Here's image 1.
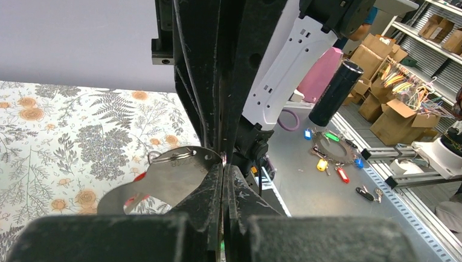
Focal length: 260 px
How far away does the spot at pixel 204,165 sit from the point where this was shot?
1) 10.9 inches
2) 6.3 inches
2) 6.3 inches

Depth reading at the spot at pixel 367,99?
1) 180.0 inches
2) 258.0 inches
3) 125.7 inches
3) 125.7 inches

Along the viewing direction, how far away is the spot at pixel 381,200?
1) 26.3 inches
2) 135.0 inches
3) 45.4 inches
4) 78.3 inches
1) 26.3 inches

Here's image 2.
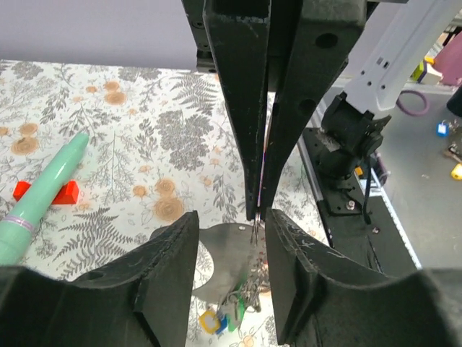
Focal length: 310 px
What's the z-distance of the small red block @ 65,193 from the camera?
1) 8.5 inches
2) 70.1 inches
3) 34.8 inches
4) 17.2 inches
4) 17.2 inches

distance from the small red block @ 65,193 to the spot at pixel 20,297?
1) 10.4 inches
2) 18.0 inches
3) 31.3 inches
2) 18.0 inches

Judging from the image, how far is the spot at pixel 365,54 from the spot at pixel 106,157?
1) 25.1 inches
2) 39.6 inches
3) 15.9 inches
1) 25.1 inches

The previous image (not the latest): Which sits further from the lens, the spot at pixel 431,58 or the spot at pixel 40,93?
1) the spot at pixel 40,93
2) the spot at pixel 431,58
2) the spot at pixel 431,58

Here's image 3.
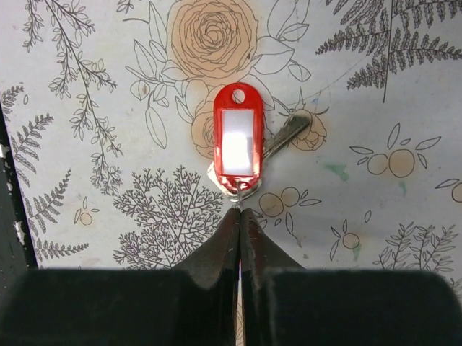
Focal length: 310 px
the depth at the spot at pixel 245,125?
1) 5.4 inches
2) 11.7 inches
1) 5.4 inches

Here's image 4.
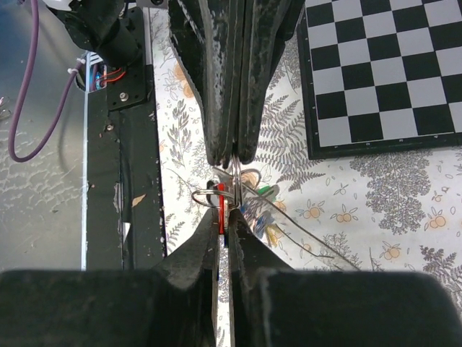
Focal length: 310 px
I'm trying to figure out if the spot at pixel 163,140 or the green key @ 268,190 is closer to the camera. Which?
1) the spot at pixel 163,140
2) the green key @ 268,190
2) the green key @ 268,190

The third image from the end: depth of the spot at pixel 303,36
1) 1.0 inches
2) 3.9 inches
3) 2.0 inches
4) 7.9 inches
2) 3.9 inches

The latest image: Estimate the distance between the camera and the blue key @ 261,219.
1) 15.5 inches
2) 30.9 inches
1) 15.5 inches

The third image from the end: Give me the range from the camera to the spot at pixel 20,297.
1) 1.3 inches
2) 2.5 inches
1) 1.3 inches

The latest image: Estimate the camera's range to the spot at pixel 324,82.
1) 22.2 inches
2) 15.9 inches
2) 15.9 inches

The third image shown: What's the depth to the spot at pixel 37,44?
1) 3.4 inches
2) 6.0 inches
2) 6.0 inches

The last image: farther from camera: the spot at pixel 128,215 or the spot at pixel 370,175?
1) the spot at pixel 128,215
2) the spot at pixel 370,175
1) the spot at pixel 128,215

